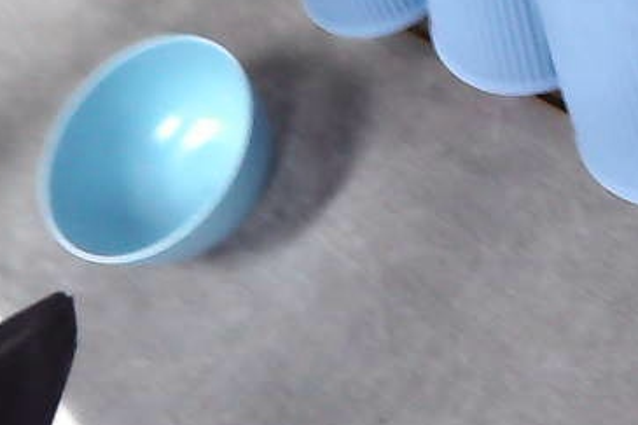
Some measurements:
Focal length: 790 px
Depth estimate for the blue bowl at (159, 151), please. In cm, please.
42.8 cm.
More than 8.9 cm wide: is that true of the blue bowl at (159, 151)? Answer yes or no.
Yes.
